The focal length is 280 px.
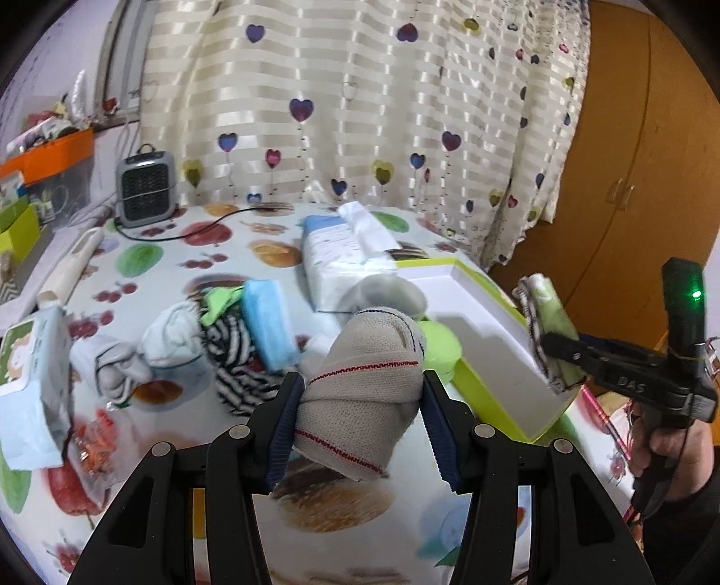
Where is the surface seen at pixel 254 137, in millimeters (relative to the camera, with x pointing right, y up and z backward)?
(-239, 386, -518)

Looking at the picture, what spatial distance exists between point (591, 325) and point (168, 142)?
137.0 cm

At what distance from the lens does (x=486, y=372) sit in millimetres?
290

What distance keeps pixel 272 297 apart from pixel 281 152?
0.514 metres

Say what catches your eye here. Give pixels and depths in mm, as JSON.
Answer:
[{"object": "fruit-print tablecloth", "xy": [149, 261], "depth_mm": 314}, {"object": "beige rolled bandage", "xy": [365, 383], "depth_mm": 97}, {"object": "striped black-and-white sock", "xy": [234, 351], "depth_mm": 209}, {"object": "white tray", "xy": [491, 347], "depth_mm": 326}, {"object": "blue pack", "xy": [268, 324], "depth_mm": 230}]

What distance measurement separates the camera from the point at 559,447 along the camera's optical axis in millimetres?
60

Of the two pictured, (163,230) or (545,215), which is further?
(545,215)

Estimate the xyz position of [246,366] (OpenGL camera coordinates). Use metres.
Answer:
(-0.094, -0.051, -0.215)

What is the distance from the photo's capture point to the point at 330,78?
48.4 cm

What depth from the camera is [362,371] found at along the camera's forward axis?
100mm

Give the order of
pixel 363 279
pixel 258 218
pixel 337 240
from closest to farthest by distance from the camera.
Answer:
pixel 363 279, pixel 337 240, pixel 258 218

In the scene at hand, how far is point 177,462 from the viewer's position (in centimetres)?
6.0

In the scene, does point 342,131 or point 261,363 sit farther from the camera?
point 342,131

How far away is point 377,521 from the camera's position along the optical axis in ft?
0.504

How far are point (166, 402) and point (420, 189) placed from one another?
2.606ft

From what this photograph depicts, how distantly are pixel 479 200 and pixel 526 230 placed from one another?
28.7 cm

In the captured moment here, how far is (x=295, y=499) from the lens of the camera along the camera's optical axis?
0.156m

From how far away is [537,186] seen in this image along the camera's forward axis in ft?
2.580
